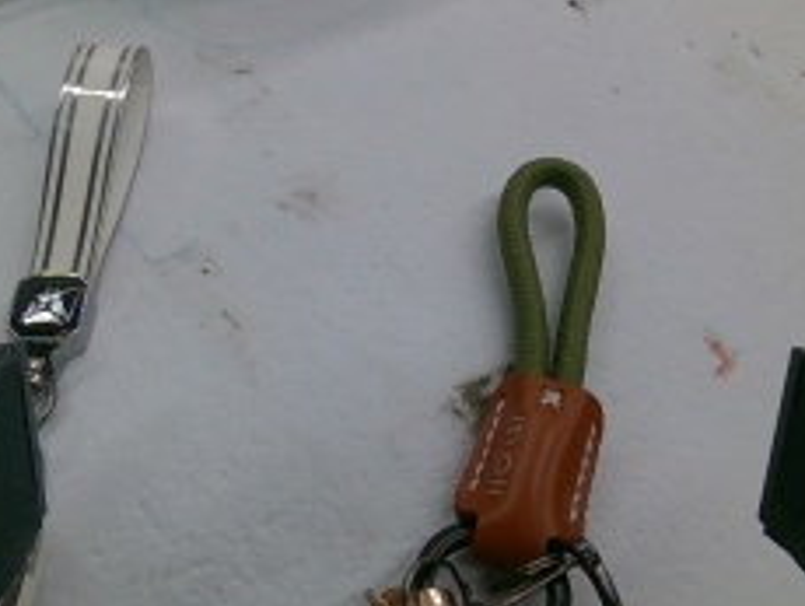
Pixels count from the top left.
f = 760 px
How much is the width of the brown tag near <533, 457>? No need to be exact. 2 cm
Depth reading at the brown tag near <533, 457>? No need to be exact. 14 cm
